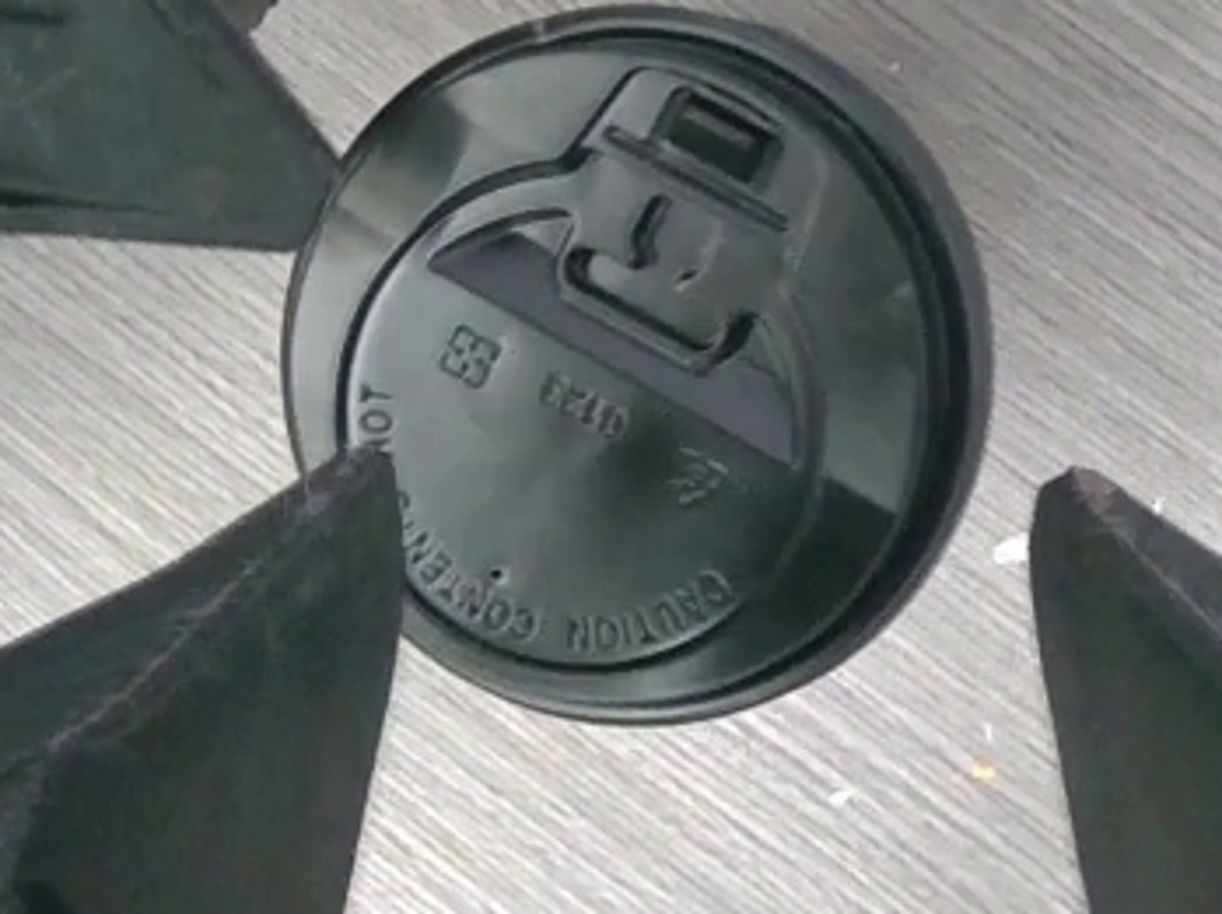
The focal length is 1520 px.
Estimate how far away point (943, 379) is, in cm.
18.0
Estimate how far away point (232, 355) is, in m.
0.313
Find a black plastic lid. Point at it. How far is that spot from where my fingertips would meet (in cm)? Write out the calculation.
Where the fingertips would meet: at (714, 497), depth ≈ 14.9 cm
Black plastic lid: at (635, 285), depth ≈ 17.9 cm
Forward = object depth - fingertip depth = 17.9 - 14.9 = 3.0 cm
Right of the fingertips ≈ -1.0 cm
Down from the fingertips ≈ -2.1 cm
Distance = √(forward² + right² + down²) = √(3.0² + (-1.0)² + (-2.1)²) = 3.8 cm
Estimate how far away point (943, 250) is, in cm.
18.1
